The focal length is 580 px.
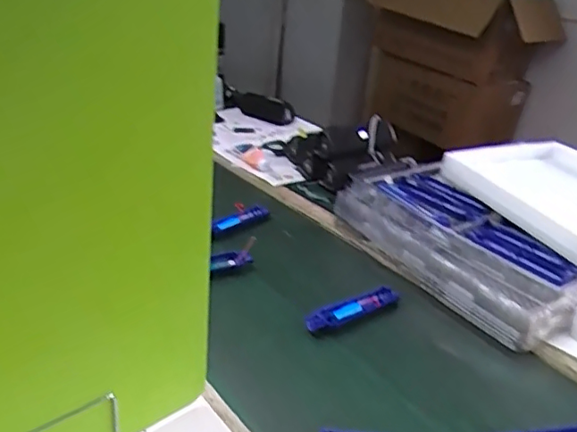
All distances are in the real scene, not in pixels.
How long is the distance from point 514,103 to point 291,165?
1653mm

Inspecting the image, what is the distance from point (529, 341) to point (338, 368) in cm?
26.0

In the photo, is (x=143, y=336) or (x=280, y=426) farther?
(x=280, y=426)

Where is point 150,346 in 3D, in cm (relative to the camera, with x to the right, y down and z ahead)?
(-14.2, 13.5, 60.0)

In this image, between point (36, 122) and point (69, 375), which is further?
point (69, 375)

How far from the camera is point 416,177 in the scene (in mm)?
1134

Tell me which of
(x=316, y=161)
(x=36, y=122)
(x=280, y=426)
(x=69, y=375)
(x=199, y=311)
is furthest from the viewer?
(x=316, y=161)

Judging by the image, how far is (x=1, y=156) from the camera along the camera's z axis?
30.3 centimetres

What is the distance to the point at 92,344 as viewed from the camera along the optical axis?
0.558 m

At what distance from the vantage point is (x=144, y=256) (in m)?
0.543

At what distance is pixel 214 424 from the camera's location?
2.034 ft

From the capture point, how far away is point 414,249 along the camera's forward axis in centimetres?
94.6

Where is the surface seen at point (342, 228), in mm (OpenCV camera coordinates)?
(102, 24, 1096)

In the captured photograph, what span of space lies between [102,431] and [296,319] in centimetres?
30.9

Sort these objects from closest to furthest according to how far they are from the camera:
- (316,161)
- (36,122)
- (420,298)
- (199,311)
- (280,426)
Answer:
1. (36,122)
2. (199,311)
3. (280,426)
4. (420,298)
5. (316,161)

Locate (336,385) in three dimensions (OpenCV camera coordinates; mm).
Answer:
(64, 227, 781)

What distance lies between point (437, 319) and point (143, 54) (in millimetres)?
685

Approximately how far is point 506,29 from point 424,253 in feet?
5.803

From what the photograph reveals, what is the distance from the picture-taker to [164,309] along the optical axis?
597mm

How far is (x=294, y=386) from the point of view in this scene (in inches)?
30.69

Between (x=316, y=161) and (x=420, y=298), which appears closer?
(x=420, y=298)

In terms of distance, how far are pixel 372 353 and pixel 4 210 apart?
0.561 m

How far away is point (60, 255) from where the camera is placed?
464 millimetres
